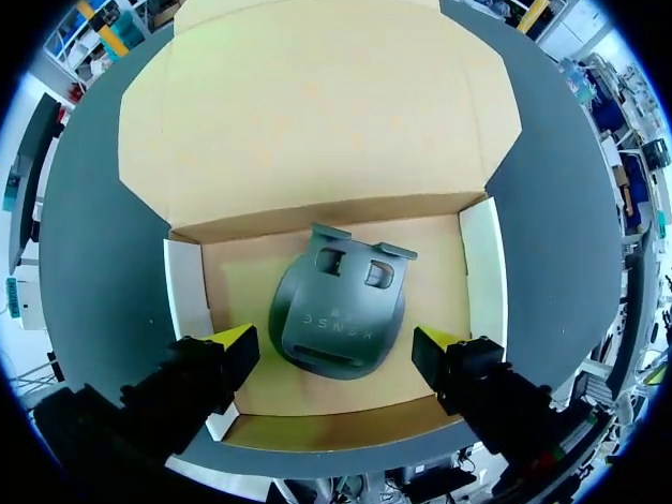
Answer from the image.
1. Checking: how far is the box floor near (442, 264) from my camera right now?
Approximately 14.1 centimeters.
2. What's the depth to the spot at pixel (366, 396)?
Approximately 13.5 centimeters.
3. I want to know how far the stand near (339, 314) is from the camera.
Approximately 11.9 centimeters.
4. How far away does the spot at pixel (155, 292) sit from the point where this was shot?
Approximately 13.9 centimeters.
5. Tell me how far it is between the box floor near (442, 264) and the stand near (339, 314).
Approximately 7.7 centimeters.
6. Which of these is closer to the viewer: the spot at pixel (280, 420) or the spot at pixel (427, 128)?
The spot at pixel (427, 128).
